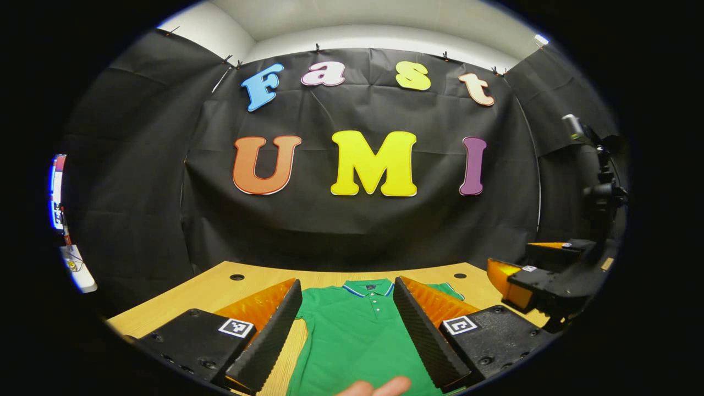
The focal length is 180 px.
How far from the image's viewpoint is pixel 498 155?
56.9 centimetres

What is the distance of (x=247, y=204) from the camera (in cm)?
62.5

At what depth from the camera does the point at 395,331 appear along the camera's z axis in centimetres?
27.4

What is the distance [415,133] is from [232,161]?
0.774 metres

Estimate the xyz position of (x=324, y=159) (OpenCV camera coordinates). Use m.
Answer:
(-0.096, -0.173, 0.627)

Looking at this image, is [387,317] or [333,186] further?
[333,186]

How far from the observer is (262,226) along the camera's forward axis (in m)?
0.635

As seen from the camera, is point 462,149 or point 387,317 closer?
point 387,317

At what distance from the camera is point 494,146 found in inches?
22.53

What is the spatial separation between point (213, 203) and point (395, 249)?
812mm

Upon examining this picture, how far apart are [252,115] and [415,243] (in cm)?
96.1

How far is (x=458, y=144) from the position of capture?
591mm

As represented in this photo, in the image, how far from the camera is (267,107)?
0.642 metres

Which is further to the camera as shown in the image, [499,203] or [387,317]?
[499,203]

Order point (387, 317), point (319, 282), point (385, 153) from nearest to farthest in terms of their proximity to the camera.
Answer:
point (387, 317), point (319, 282), point (385, 153)

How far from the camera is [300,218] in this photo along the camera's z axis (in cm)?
63.1

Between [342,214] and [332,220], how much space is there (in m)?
0.045

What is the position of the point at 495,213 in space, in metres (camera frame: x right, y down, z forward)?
(0.628, 0.062, 0.577)

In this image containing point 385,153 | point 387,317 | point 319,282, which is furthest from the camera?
point 385,153

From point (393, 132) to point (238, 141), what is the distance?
0.658 metres

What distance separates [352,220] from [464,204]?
46.5 centimetres

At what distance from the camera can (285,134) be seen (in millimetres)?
647

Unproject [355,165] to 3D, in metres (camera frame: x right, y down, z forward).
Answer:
(0.017, -0.141, 0.619)
